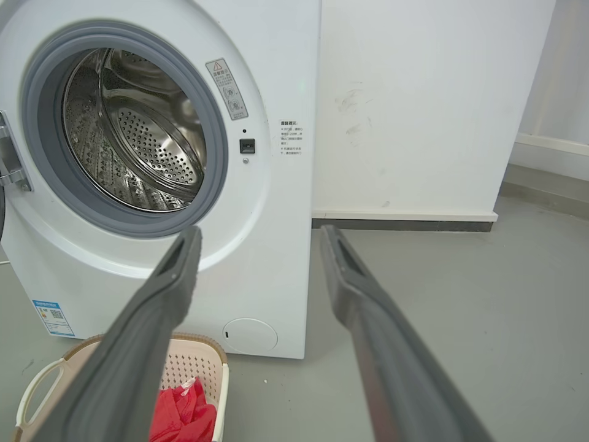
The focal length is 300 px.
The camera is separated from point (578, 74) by 1.31 m.
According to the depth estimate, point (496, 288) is 0.92 m from the camera.
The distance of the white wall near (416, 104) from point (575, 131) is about 0.95 m.
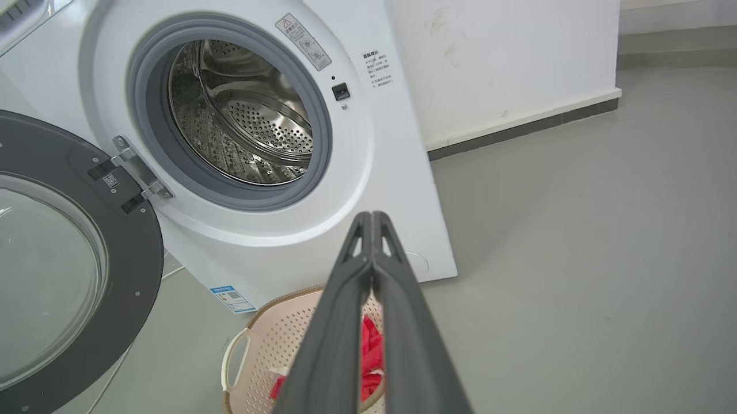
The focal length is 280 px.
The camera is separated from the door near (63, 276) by 0.43 m.
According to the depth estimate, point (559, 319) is 0.53 m from the camera.
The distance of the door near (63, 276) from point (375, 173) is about 0.52 m.
